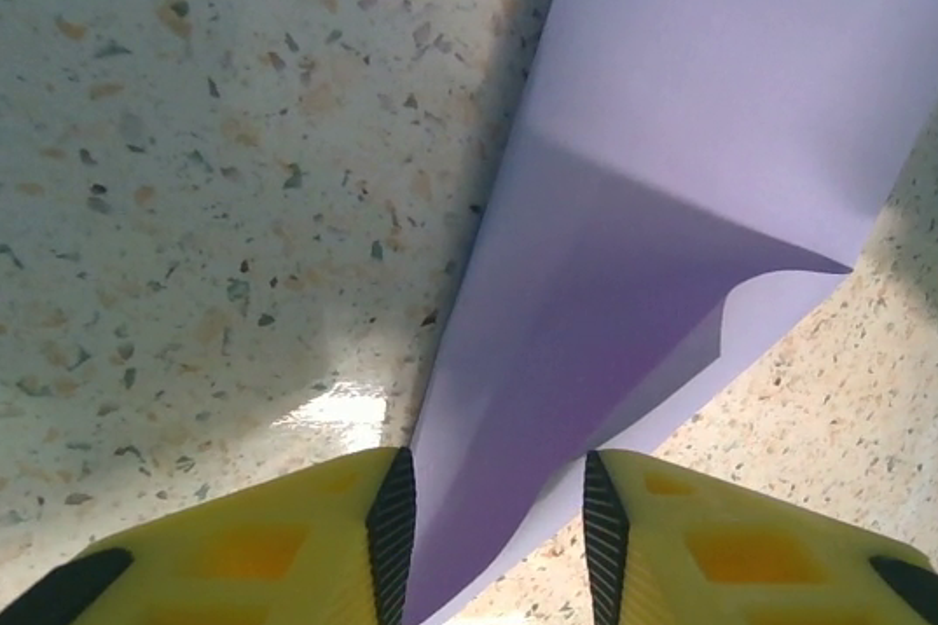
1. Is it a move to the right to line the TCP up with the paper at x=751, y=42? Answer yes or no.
yes
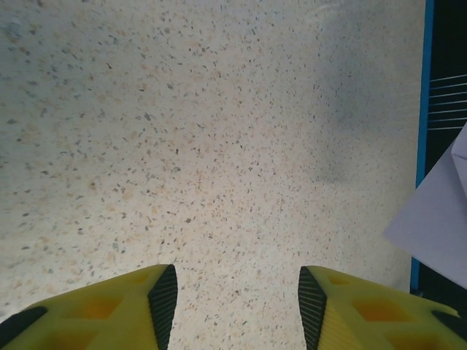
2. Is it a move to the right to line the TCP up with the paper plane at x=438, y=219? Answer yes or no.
yes
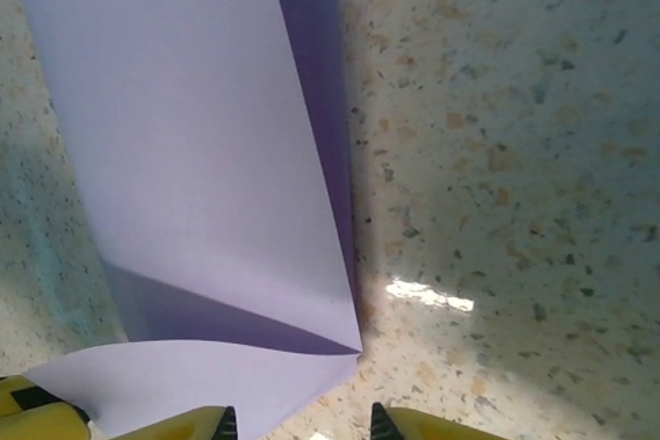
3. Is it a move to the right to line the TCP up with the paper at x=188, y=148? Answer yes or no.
no
